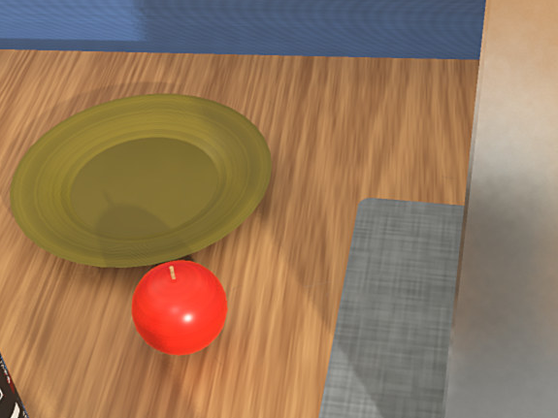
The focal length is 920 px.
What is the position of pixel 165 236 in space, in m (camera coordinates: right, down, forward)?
(-0.086, 0.021, 0.701)

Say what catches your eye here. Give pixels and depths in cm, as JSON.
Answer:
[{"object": "plate", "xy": [141, 180], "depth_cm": 75.4}]

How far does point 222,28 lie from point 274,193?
0.260 metres

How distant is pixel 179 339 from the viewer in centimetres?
59.4

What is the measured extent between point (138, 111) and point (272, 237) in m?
0.190

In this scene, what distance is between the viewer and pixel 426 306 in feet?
2.110

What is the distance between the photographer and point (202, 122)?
2.601 ft

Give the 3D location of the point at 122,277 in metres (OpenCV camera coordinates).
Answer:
(-0.116, 0.051, 0.683)

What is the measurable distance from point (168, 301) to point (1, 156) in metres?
0.283

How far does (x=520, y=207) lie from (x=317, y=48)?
23.59 inches

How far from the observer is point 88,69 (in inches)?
34.70

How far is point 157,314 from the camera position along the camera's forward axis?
59.0 cm

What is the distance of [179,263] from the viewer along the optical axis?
0.613m

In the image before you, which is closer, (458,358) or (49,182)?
(458,358)

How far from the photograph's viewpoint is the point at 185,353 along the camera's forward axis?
23.99 inches

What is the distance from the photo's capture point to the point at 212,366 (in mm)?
619
